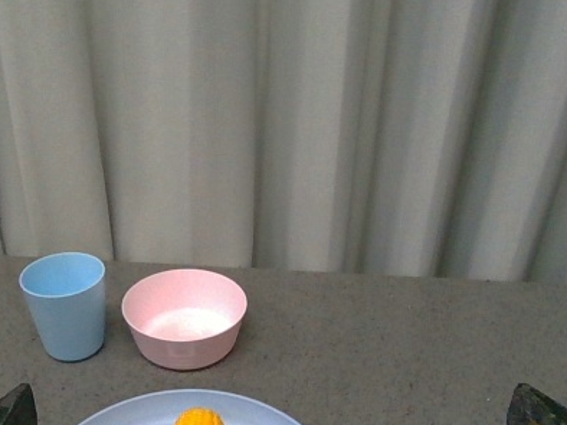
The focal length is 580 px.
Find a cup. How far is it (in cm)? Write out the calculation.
Position in the image: (51, 284)
Edges: (61, 252), (61, 360)
Apparent size = 360 - 252 = 108 px
Physical size ≈ 10.6 cm
Depth = focal length * physical size / apparent size = 580 * 10.6 / 108 = 56.9 cm
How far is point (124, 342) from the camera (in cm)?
57.8
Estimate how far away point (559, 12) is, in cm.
53.0
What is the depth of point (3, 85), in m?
0.62
